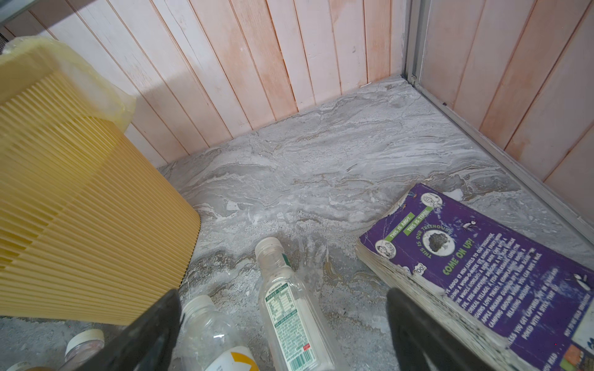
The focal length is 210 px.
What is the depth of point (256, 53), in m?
0.469
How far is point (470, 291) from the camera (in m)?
0.197
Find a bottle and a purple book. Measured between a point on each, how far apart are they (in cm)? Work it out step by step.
Bottle: pixel (302, 342), depth: about 18.9 cm
Purple book: pixel (516, 285), depth: about 19.1 cm
Gap across the image: about 20.3 cm
Depth gap = 19.1 - 18.9 = 0.2 cm
Straight-line distance = sqrt(gap across the image^2 + depth gap^2) = sqrt(20.3^2 + 0.2^2) = 20.3 cm
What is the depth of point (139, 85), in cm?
49.3
